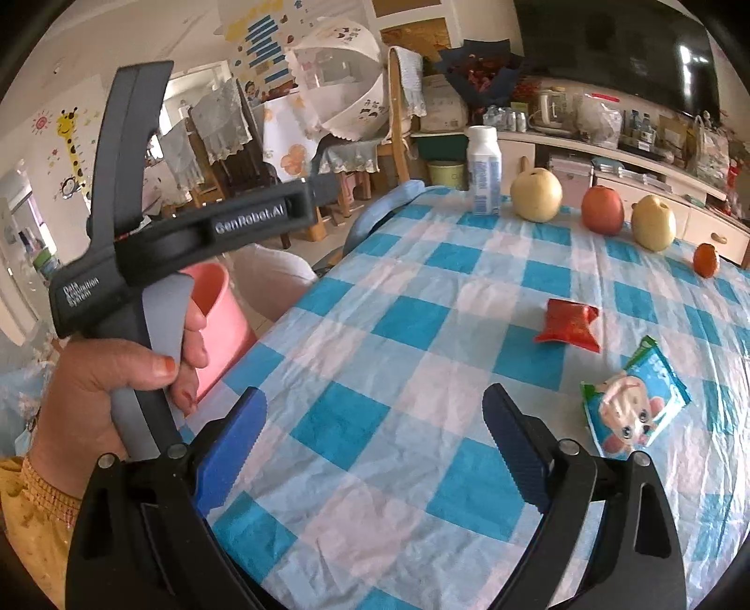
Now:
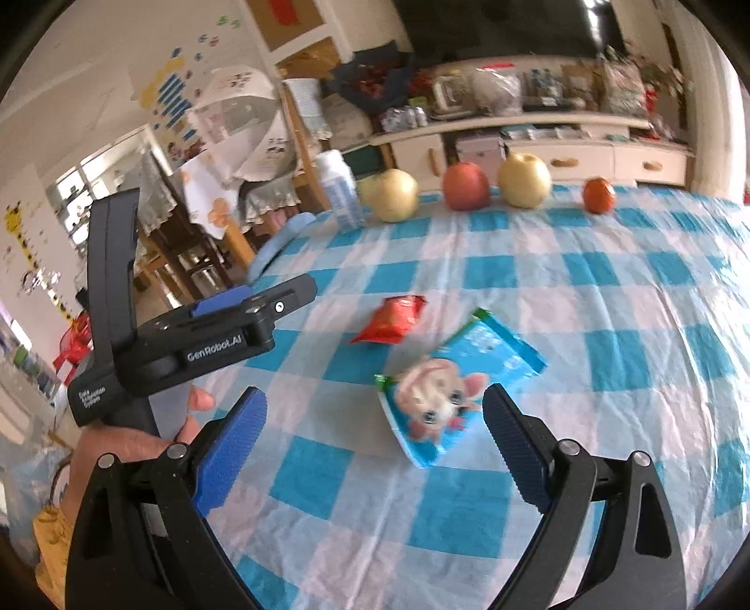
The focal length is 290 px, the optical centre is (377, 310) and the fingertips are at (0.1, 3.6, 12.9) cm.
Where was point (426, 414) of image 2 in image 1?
[624, 429]
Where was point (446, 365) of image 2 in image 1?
[638, 384]
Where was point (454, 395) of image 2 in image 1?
[642, 414]
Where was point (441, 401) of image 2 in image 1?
[634, 418]
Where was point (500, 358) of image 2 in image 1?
[669, 386]
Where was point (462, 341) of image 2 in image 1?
[646, 364]
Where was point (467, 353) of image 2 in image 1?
[650, 376]
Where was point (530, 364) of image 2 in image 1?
[683, 397]
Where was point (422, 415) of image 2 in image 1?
[621, 430]
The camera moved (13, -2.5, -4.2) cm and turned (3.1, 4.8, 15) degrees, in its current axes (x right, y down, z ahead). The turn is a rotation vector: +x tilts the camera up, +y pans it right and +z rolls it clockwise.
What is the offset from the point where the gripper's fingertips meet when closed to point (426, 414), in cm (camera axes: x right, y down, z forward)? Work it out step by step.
Same point in image 1: (624, 429)
Lens distortion: too large to triangulate
Estimated depth: about 17.2 cm
Right of the camera: about 3.1 cm
Down from the camera: about 6.5 cm
Offset = (right, down, depth) - fingertips = (3.1, 6.5, 17.2) - (0.1, 3.6, 12.9) = (3.0, 2.9, 4.3) cm
Between the fingers? no
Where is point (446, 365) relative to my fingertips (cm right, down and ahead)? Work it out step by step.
Same point in image 1: (638, 384)
Lens distortion: too large to triangulate
Estimated depth: about 18.6 cm
Right of the camera: about 4.6 cm
Down from the camera: about 3.6 cm
Offset = (right, down, depth) - fingertips = (4.6, 3.6, 18.6) - (0.1, 3.6, 12.9) = (4.5, 0.0, 5.7) cm
Between the fingers? no
